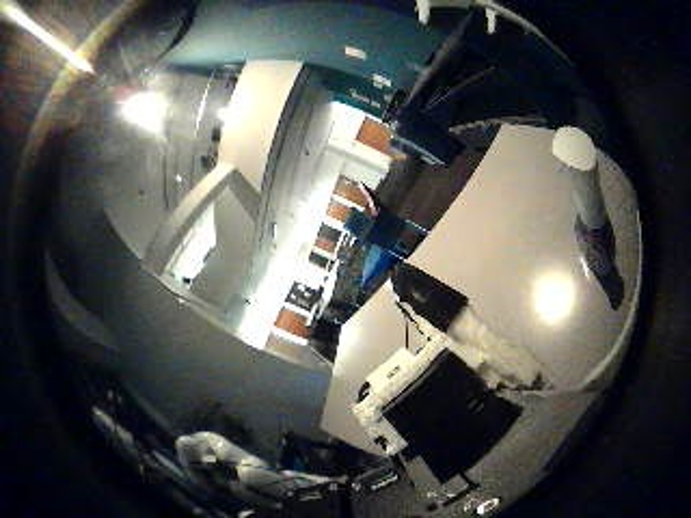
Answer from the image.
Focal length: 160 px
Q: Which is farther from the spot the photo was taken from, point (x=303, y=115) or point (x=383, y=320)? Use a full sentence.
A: Ranking point (x=303, y=115) and point (x=383, y=320) by depth, the farther comes out as point (x=303, y=115).
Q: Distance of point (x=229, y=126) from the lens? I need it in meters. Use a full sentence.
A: From where the picture was taken, point (x=229, y=126) is about 2.55 m away.
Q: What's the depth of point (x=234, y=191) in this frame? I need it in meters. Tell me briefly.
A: The z-distance from the camera to point (x=234, y=191) is 3.23 m.
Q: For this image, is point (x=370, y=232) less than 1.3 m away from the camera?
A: No.
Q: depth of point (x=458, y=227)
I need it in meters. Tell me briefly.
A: The z-distance from the camera to point (x=458, y=227) is 0.53 m.
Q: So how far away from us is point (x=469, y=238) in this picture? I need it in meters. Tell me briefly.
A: The depth at point (x=469, y=238) is 0.45 m.
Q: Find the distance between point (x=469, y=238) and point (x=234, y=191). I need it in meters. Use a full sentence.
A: The segment joining point (x=469, y=238) and point (x=234, y=191) has a length of 4.34 m.
